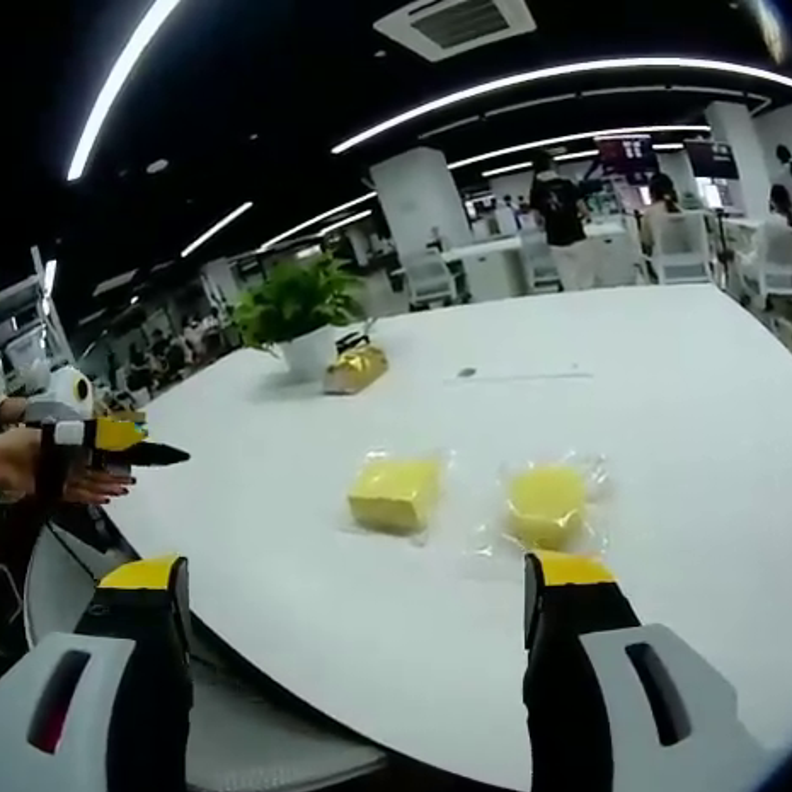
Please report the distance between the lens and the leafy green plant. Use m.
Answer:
Maybe 0.874 m.
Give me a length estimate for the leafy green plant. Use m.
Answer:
About 0.345 m, I think.
